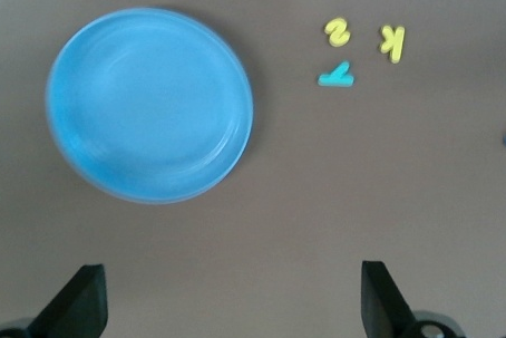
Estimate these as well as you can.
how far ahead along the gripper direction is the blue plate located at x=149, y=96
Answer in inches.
~10.9 in
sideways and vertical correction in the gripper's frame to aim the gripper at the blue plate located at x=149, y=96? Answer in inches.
4.1 in left, then 1.9 in up
